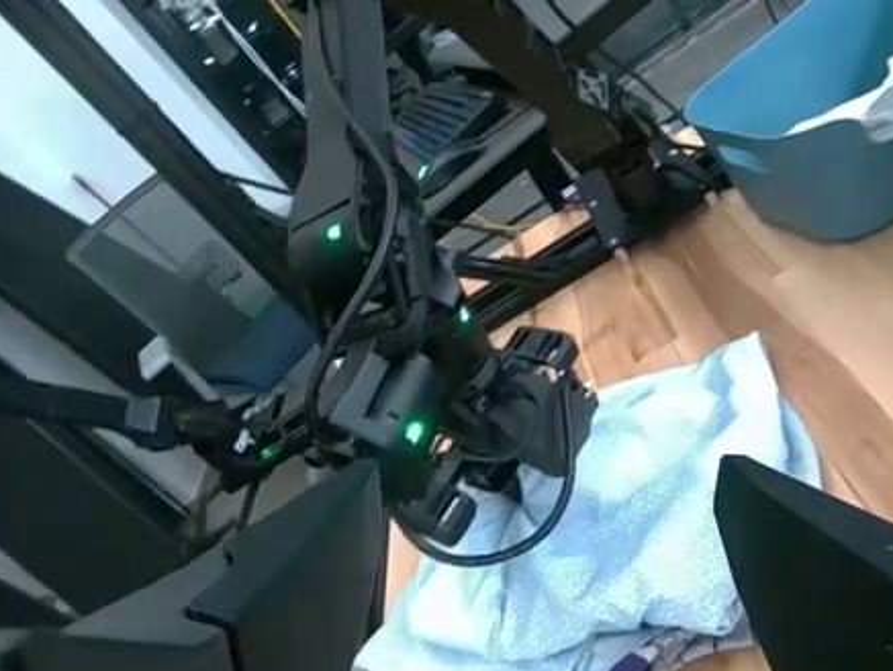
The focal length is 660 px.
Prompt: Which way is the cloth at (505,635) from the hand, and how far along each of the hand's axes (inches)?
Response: left: 0.2 inches, down: 9.6 inches and forward: 9.0 inches

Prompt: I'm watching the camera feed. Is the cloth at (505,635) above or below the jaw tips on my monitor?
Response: below

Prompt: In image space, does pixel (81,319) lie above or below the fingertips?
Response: above

